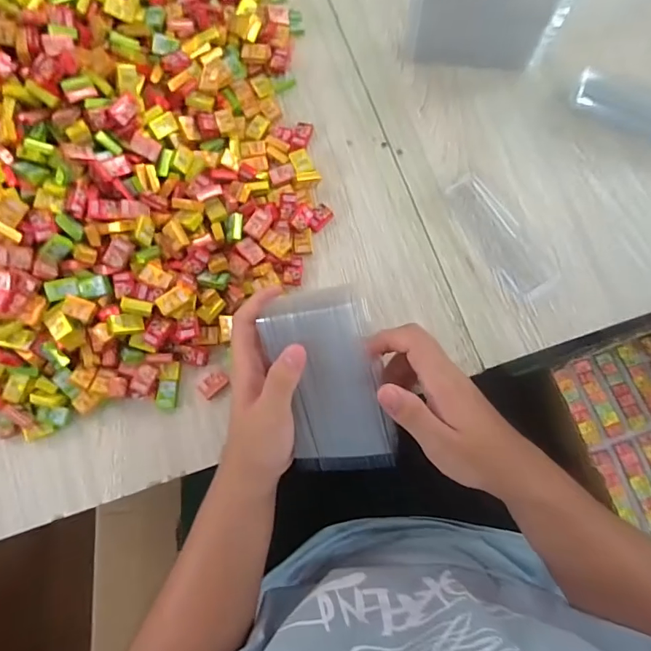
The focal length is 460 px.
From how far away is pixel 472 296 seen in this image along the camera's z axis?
43.8 centimetres

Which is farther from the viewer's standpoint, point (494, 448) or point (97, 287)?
point (97, 287)

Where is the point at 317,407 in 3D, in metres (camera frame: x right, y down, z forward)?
(-0.006, 0.062, 0.353)

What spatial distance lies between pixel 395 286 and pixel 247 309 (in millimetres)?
153

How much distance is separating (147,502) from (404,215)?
2.016ft

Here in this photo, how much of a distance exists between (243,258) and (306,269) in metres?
0.06

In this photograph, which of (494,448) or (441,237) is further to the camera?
(441,237)

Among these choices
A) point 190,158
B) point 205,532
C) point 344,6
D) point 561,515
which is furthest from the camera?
point 344,6

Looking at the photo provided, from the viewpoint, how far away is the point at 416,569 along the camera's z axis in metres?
0.42

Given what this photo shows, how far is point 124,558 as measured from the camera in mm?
725

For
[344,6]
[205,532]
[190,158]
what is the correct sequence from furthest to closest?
[344,6] → [190,158] → [205,532]

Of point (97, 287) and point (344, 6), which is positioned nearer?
point (97, 287)

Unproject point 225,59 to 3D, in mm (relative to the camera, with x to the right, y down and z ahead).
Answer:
(-103, -275, 478)

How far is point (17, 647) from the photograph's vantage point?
90.3cm

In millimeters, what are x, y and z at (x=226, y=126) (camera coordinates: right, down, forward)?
(-100, -202, 471)

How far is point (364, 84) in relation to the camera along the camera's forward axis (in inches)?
19.70

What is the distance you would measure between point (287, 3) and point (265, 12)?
39 millimetres

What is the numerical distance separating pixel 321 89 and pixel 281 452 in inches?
15.22

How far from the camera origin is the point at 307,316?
0.33 m

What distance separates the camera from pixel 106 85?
1.389 ft

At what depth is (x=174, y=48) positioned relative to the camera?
45.7 centimetres

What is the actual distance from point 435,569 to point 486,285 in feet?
0.85

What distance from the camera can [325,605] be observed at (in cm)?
37.6
